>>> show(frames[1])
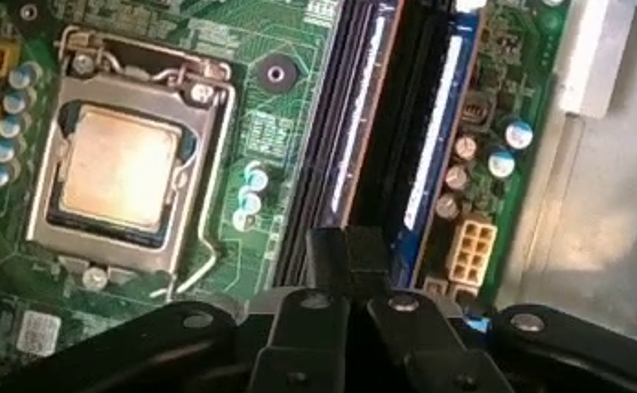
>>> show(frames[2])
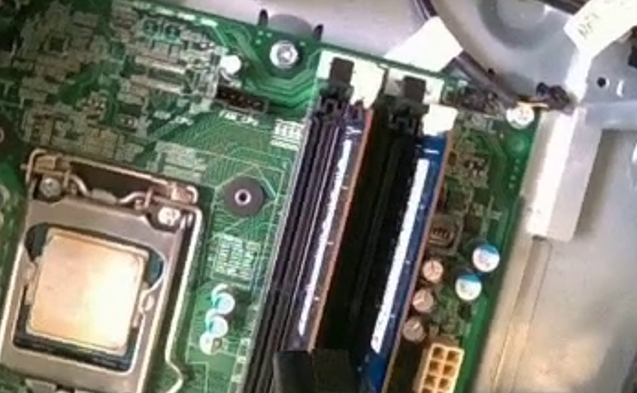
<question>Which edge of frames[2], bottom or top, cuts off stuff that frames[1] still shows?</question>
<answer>Bottom.</answer>
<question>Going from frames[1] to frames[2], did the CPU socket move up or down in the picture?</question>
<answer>Down.</answer>
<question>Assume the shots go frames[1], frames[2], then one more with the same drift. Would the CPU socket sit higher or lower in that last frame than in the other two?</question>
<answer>Lower.</answer>
